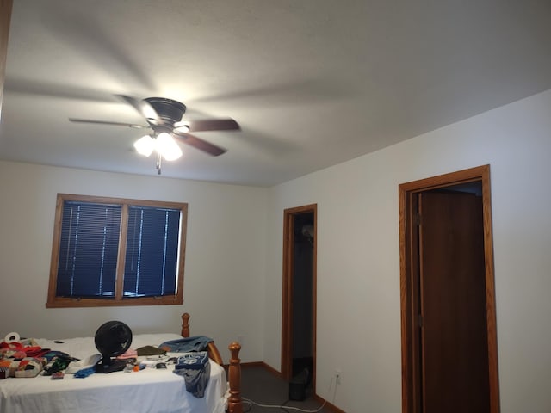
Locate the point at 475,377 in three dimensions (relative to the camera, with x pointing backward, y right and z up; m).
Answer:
(-3.20, 1.68, -1.44)

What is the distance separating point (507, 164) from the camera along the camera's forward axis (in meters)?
2.40

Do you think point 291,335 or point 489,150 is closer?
point 489,150

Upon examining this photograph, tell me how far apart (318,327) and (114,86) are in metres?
3.22

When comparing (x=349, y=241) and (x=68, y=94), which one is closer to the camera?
(x=68, y=94)

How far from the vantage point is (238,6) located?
1.53 meters

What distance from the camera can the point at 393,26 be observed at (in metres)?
1.64

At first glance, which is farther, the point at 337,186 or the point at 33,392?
the point at 337,186

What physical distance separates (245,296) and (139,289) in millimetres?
1474

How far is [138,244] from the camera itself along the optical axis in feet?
16.5

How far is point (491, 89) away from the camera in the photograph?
87.4 inches

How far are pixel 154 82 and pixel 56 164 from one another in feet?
9.89

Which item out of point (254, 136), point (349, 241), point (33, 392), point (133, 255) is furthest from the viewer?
point (133, 255)

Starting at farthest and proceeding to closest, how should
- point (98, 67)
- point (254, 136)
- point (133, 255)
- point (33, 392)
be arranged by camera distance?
point (133, 255), point (254, 136), point (33, 392), point (98, 67)

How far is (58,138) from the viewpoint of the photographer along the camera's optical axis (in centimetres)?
344

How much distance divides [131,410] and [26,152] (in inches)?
113

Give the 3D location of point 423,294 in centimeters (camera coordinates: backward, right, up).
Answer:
(-313, 121, -72)

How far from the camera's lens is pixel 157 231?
16.9ft

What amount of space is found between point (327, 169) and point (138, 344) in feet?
8.88

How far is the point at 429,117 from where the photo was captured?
2.69 m

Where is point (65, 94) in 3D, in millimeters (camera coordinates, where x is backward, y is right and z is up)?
(-2422, -1339, 715)

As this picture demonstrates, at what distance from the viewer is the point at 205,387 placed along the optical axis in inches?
112

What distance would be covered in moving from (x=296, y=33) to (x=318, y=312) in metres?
3.29
